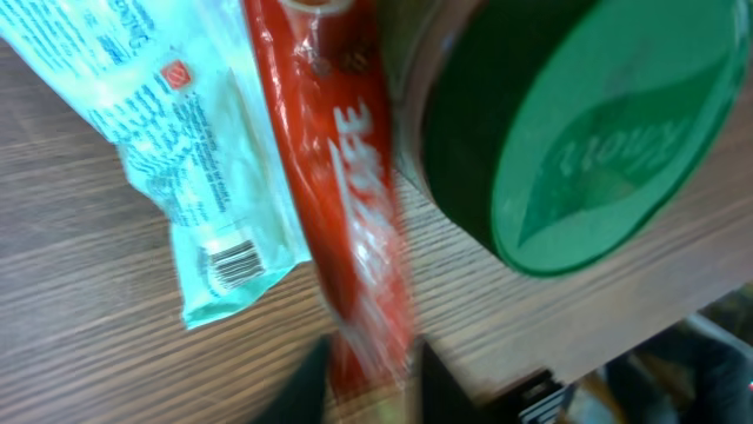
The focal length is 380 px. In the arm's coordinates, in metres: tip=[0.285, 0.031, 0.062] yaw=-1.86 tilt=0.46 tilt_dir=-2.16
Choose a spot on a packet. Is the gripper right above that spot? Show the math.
Packet: pixel (184, 164)
Going straight down, the gripper lands at: (294, 209)
Gap right in the picture ≈ -0.035 m
Gap up in the picture ≈ 0.028 m
Picture right, in the arm's axes = (cos(yaw), sin(yaw)) = (cos(-1.86), sin(-1.86)) = (-0.285, -0.958)
Picture up, in the arm's axes = (-sin(yaw), cos(yaw)) = (0.958, -0.285)
Move = gap right * picture right + gap up * picture up = -0.035 * (-0.285, -0.958) + 0.028 * (0.958, -0.285) = (0.037, 0.026) m
Target = tip + move = (0.285, 0.031) + (0.037, 0.026) = (0.322, 0.057) m
Length of the move = sqrt(0.037^2 + 0.026^2) = 0.045 m
Lined up (within 0.02 m)? 0.045 >= 0.02, so no
